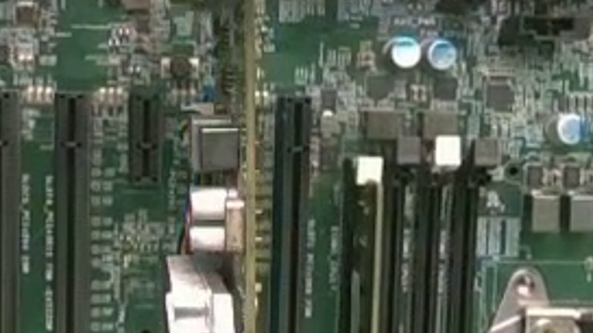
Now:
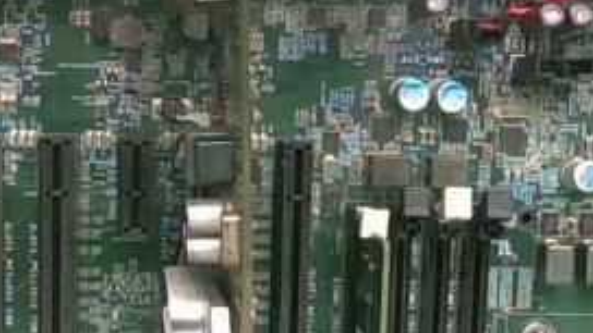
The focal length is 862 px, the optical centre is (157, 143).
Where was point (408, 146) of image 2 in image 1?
[401, 103]
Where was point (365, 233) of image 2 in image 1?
[361, 181]
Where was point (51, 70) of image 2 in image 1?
[66, 32]
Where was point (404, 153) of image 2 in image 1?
[397, 109]
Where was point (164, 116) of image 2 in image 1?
[172, 74]
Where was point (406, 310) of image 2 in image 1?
[400, 256]
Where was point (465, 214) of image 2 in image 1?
[454, 162]
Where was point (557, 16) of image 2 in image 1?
out of view
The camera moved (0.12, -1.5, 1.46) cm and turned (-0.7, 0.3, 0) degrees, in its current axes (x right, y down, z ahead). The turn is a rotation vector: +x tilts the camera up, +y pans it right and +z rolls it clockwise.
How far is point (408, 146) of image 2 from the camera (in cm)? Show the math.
In image 1: (401, 103)
Lens distortion: small
Corrected for the turn = (401, 103) rotated by (0.7, -0.3, 0) degrees = (396, 93)
Shift in y = 93 - 146 = -53 px
Pixels from centre = 93 - 143 = -50 px
Depth = (focal length * move down - pixels from centre * move ahead) / shift = (862 * (-1.5) - (-50) * 1.46) / (-53) = (-1293 - (-73)) / (-53) = -1220 / (-53) = 23.0 cm
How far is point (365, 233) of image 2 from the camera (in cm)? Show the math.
In image 1: (361, 181)
Lens distortion: small
Corrected for the turn = (361, 181) rotated by (0.7, -0.3, 0) degrees = (356, 170)
Shift in y = 170 - 233 = -63 px
Pixels from centre = 170 - 143 = 27 px
Depth = (focal length * move down - pixels from centre * move ahead) / shift = (862 * (-1.5) - 27 * 1.46) / (-63) = (-1293 - 39.42) / (-63) = -1332.42 / (-63) = 21.1 cm
